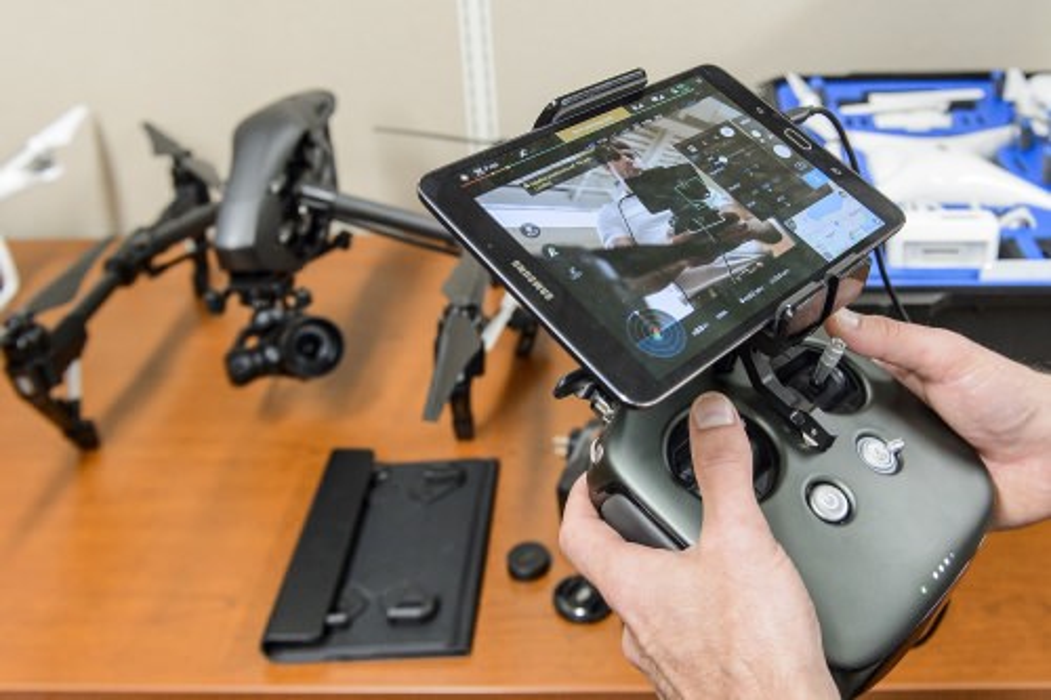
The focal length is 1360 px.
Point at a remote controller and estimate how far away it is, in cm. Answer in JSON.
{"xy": [816, 497], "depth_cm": 64.1}
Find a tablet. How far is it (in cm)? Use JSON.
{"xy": [663, 230], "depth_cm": 65.2}
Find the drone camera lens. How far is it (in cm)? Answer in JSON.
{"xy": [312, 347], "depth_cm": 91.8}
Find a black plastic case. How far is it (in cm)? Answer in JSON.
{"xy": [385, 562], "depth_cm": 82.1}
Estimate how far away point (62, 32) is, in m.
1.071
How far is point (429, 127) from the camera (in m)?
1.095
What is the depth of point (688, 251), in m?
0.649
